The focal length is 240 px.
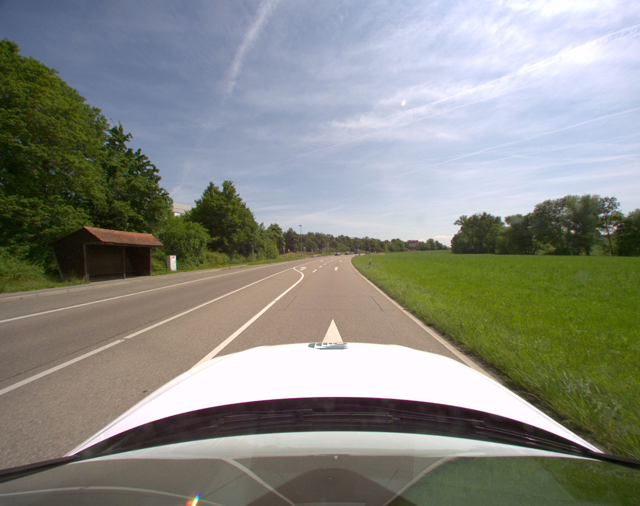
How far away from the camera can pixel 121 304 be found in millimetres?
7483

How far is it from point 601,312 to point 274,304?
26.2 feet

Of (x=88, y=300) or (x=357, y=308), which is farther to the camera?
(x=88, y=300)

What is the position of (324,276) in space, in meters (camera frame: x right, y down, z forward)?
(0.01, 1.63, 16.15)

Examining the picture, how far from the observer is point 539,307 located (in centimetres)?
607

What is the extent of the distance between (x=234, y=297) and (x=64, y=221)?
12.6 meters

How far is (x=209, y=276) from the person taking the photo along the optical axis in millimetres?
17309

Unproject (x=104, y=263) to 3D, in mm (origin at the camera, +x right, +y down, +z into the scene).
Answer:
(-14838, 764, 16171)

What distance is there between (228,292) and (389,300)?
6141 mm

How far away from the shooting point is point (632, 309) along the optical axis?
5.57 m

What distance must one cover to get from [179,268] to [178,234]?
10.7ft

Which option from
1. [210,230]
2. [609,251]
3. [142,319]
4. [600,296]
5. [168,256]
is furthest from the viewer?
[609,251]

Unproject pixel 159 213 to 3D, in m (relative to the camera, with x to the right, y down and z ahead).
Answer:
(-16.21, -3.73, 23.51)

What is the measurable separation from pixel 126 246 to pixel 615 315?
21038 mm

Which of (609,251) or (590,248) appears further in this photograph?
(590,248)

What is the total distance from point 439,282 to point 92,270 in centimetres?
2032

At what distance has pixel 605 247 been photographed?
63170mm

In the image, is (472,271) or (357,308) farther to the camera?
(472,271)

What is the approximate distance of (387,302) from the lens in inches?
292

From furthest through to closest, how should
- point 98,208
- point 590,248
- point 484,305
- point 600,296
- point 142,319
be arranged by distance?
point 590,248
point 98,208
point 600,296
point 484,305
point 142,319

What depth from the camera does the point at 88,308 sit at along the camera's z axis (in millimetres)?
6773

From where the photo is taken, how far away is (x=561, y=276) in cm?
1168

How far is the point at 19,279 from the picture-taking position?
37.4 feet
